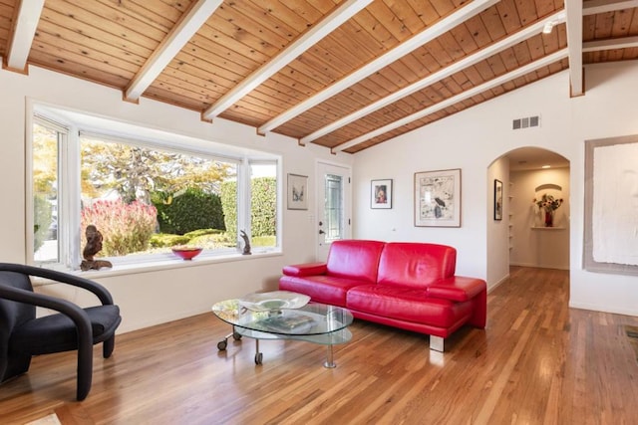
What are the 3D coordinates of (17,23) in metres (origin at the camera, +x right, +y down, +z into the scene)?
(-2.00, -1.25, 2.20)

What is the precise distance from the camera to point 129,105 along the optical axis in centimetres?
327

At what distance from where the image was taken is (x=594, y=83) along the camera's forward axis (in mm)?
4121

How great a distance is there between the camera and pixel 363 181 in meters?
6.16

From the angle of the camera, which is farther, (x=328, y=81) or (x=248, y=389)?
(x=328, y=81)

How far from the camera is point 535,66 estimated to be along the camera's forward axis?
3959 millimetres

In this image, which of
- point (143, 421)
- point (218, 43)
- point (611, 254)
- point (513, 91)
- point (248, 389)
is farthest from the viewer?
point (513, 91)

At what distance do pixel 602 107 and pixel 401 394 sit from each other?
4.29m

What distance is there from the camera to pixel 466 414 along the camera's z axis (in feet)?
6.27

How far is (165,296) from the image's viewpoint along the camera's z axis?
11.7 feet

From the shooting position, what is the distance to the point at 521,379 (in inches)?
91.0

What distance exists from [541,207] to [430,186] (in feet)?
11.9

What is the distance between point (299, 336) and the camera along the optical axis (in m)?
2.28

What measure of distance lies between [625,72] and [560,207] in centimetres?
379

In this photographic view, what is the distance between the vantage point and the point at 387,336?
3145 mm

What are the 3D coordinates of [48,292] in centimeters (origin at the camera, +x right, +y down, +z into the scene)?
(-227, 67, 279)

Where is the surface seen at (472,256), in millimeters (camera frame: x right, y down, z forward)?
(2281, 654, 4965)

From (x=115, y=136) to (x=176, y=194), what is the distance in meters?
0.91

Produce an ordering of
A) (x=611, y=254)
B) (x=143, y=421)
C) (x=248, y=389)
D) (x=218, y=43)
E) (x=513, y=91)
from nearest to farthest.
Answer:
(x=143, y=421), (x=248, y=389), (x=218, y=43), (x=611, y=254), (x=513, y=91)

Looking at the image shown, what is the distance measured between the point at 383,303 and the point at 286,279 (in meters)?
1.32

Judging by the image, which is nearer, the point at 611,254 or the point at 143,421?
the point at 143,421

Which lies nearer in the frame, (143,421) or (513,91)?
(143,421)

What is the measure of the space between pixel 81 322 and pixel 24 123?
1767mm
